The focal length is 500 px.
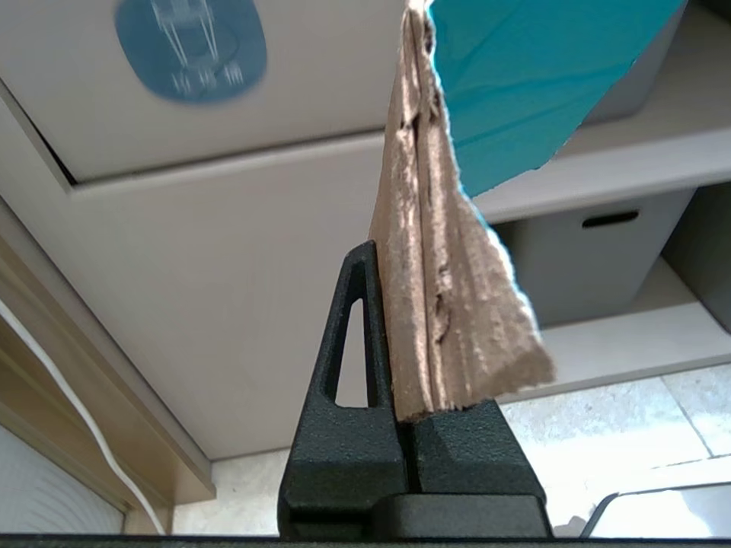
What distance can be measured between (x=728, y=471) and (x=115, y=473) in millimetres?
874

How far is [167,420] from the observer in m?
0.676

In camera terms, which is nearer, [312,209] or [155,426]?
[312,209]

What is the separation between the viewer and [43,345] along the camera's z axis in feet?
1.491

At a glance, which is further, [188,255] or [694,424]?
[694,424]

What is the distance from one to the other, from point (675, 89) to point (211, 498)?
0.891 metres

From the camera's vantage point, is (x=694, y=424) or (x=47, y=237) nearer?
(x=47, y=237)

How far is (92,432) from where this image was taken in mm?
571

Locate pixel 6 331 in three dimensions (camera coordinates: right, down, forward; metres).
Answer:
(-0.325, 0.052, 0.434)

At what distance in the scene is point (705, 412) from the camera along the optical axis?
0.828 metres

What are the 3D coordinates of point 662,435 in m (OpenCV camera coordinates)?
(0.468, 0.256, 0.810)

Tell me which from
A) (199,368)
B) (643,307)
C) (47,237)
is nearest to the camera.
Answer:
(47,237)

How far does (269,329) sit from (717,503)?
490mm

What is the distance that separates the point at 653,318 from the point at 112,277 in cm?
87.8

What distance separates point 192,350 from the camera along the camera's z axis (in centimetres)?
59.6

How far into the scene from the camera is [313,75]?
0.389 m

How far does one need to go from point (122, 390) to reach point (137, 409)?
4.6cm

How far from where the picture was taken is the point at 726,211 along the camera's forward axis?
80.8 cm

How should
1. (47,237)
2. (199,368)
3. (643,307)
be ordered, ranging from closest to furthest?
1. (47,237)
2. (199,368)
3. (643,307)

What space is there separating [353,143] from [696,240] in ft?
2.445

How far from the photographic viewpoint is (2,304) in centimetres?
39.4

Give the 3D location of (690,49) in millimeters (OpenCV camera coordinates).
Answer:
(446, -309, 715)

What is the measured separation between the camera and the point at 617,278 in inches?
32.61
